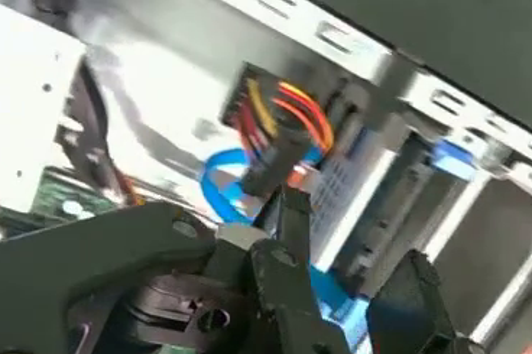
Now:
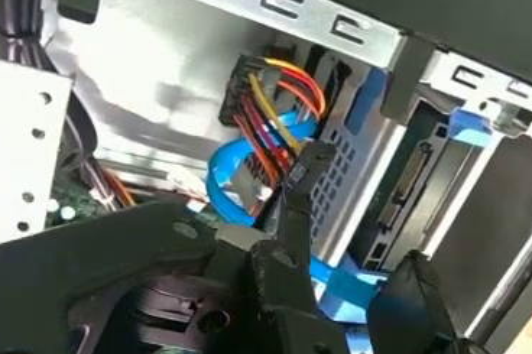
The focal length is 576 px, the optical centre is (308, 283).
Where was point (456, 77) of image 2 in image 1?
[435, 100]
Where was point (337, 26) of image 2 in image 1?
[325, 33]
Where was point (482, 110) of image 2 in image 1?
[466, 144]
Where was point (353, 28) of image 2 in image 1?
[340, 37]
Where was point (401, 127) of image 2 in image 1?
[389, 152]
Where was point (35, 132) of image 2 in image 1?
[45, 86]
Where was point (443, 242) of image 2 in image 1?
hidden
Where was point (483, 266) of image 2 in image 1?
[468, 313]
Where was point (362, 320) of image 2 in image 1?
hidden
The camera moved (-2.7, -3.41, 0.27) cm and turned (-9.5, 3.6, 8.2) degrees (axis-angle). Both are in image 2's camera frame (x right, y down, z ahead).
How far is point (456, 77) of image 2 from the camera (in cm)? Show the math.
In image 1: (435, 100)
Lens distortion: small
With the camera's turn undone = (435, 100) rotated by (9.5, -3.6, -8.2) degrees = (369, -24)
Parallax in y = -24 - 77 = -101 px
Pixels from centre = -24 - 283 = -307 px
Depth = (focal length × move down - pixels from centre × move ahead) / parallax = (576 × (-3.41) - (-307) × 0.27) / (-101) = (-1964.16 - (-82.89)) / (-101) = -1881.27 / (-101) = 18.6 cm
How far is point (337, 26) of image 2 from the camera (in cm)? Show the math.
In image 1: (325, 33)
Lens distortion: small
With the camera's turn undone = (325, 33) rotated by (9.5, -3.6, -8.2) degrees = (242, -88)
Parallax in y = -88 - 26 = -114 px
Pixels from centre = -88 - 283 = -371 px
Depth = (focal length × move down - pixels from centre × move ahead) / parallax = (576 × (-3.41) - (-371) × 0.27) / (-114) = (-1964.16 - (-100.17)) / (-114) = -1863.99 / (-114) = 16.4 cm
